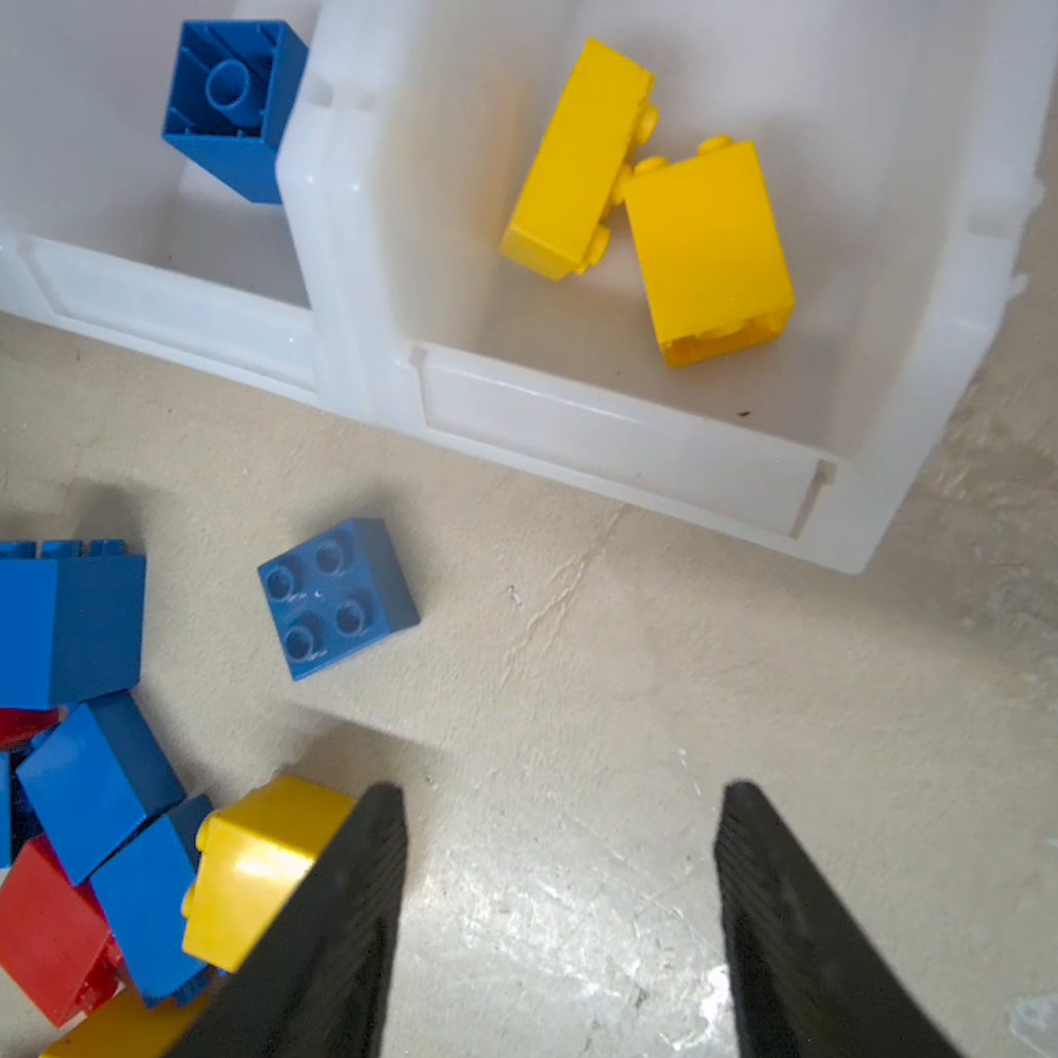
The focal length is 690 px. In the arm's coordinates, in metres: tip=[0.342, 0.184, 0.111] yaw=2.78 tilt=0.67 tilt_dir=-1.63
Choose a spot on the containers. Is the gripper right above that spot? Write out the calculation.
Containers: at (612, 461)
Going straight down, the gripper lands at: (638, 696)
Error right in the image: about -0.001 m
Error up in the image: about 0.055 m
Image right, in the arm's axes = (cos(yaw), sin(yaw)) = (cos(2.78), sin(2.78)) = (-0.935, 0.354)
Image up, in the arm's axes = (-sin(yaw), cos(yaw)) = (-0.354, -0.935)
Move = error right * image right + error up * image up = -0.001 * (-0.935, 0.354) + 0.055 * (-0.354, -0.935) = (-0.019, -0.052) m
Goal = tip + move = (0.342, 0.184) + (-0.019, -0.052) = (0.323, 0.132) m
Length of the move = sqrt((-0.019)^2 + (-0.052)^2) = 0.055 m
Lined up (within 0.02 m)? 0.055 >= 0.02, so no
